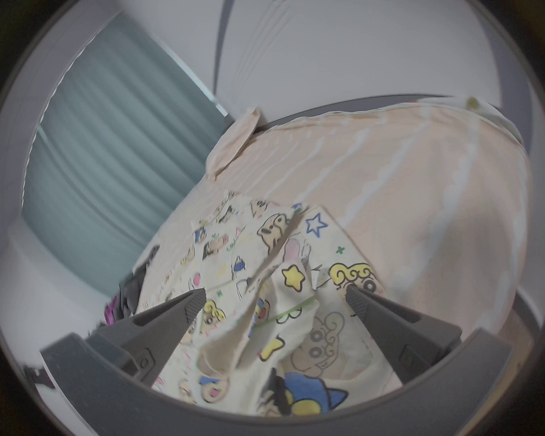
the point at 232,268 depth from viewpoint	17.0 cm
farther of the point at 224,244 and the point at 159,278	the point at 159,278
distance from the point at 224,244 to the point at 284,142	31.6 cm
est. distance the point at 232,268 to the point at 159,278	39.7 cm
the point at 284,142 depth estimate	38.6 cm
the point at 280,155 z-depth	34.3 cm
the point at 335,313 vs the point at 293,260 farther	the point at 293,260
